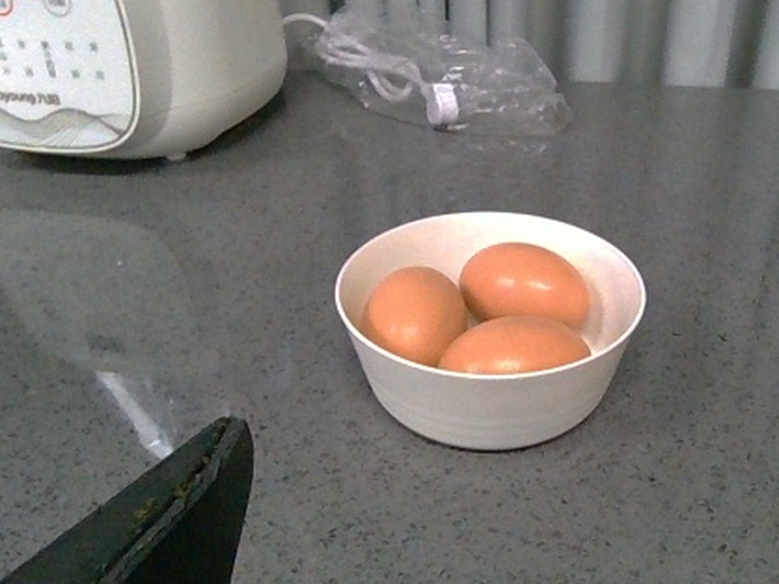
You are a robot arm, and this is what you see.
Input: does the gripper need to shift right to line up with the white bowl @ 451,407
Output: no
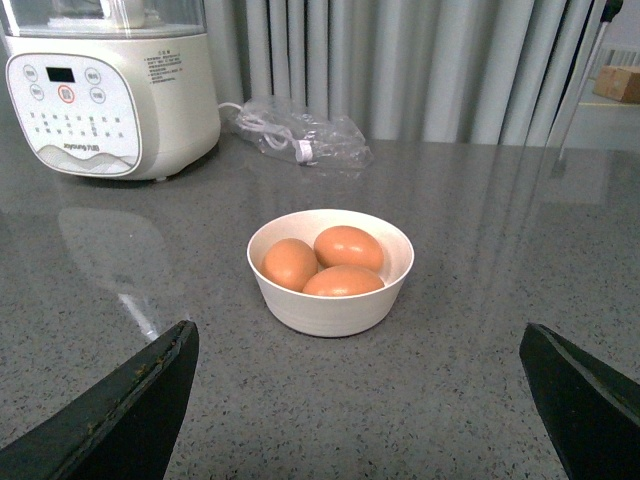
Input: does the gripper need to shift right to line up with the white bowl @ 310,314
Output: no
